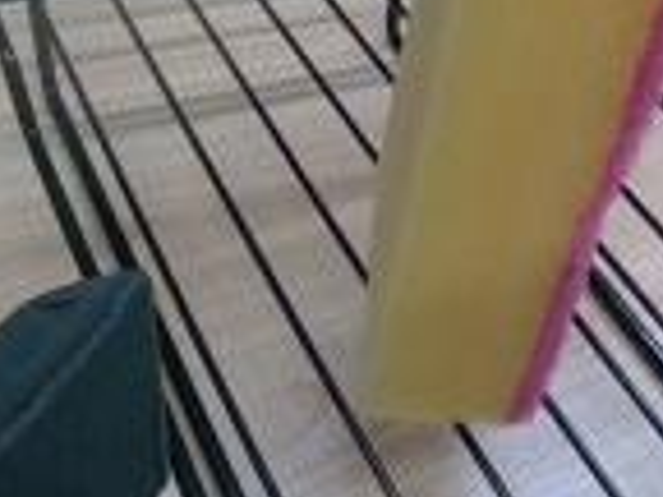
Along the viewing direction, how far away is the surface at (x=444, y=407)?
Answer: 17.1 cm
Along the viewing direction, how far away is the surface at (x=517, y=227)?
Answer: 14.1 cm
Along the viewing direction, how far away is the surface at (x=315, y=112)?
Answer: 28.8 cm
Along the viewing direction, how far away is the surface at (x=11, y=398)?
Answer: 7.4 cm
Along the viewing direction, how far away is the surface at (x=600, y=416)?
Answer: 22.3 cm
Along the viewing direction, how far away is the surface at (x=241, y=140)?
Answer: 27.7 cm
